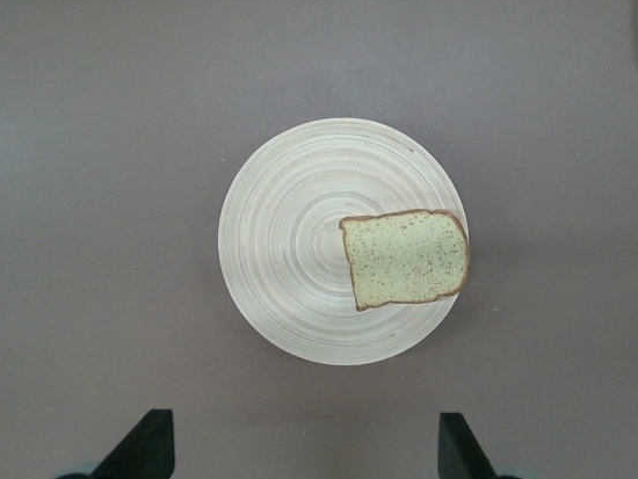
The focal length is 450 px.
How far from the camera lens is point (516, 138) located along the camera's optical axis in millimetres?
521

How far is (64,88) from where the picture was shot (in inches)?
22.72

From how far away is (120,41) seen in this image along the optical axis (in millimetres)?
558

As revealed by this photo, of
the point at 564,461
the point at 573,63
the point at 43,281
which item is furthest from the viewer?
the point at 43,281

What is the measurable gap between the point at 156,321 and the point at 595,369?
0.582 metres

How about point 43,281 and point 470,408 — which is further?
point 43,281

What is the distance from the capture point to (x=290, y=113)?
0.550 m

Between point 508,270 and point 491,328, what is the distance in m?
0.078

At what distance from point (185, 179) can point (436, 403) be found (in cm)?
44.1

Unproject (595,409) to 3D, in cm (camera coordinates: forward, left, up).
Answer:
(56.3, -36.1, -22.3)

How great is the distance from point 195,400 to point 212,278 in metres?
0.180

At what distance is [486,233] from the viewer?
0.545 m

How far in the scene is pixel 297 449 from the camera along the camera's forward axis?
0.625 metres

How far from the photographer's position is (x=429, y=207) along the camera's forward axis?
518mm

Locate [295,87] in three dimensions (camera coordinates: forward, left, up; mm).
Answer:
(544, 28, 182)

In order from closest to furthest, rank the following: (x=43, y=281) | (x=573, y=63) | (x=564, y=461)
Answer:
(x=573, y=63) < (x=564, y=461) < (x=43, y=281)

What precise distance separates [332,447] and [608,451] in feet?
1.210

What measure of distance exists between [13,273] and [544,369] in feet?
2.380

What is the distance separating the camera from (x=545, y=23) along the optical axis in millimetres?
497

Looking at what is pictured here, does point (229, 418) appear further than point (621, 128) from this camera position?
Yes

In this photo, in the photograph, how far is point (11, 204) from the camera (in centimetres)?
61.3

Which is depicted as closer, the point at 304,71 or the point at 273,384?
the point at 304,71

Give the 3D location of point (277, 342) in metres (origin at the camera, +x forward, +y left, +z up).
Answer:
(0.571, 0.052, -0.132)
